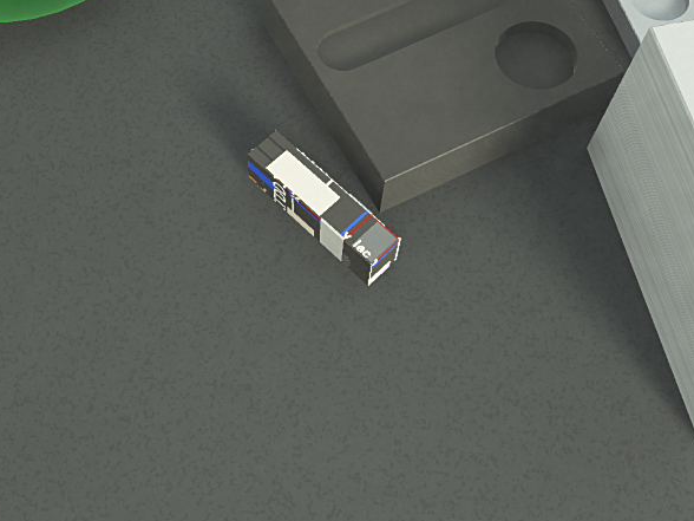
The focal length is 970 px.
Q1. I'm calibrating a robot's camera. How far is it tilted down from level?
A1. 65°

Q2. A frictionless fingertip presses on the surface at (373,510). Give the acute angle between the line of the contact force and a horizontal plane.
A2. 90°

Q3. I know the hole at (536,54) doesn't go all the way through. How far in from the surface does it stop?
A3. 8mm

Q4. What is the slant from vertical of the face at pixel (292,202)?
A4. 1°

